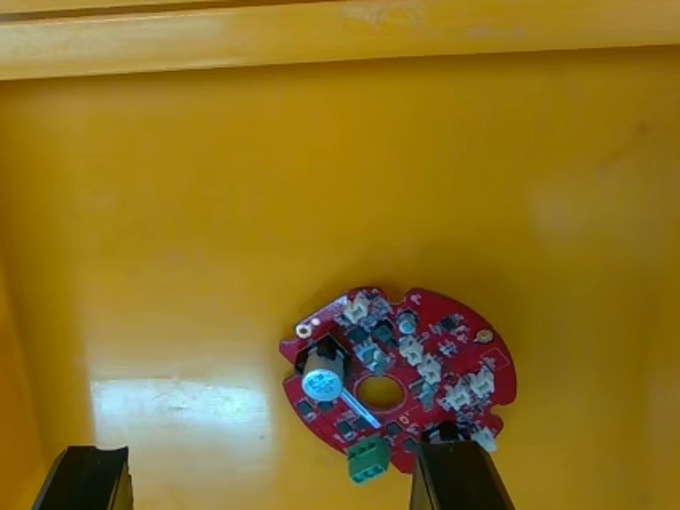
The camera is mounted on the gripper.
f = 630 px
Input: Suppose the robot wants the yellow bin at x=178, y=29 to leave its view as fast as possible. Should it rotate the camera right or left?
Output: Right.
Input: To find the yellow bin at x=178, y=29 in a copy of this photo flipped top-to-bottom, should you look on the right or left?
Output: Left.
